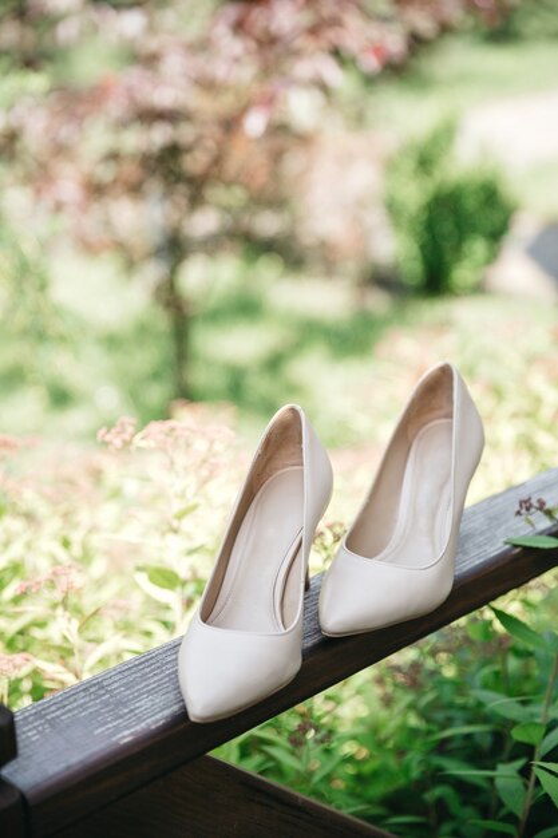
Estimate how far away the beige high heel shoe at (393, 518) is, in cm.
145.9
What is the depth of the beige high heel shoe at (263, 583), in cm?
136.2
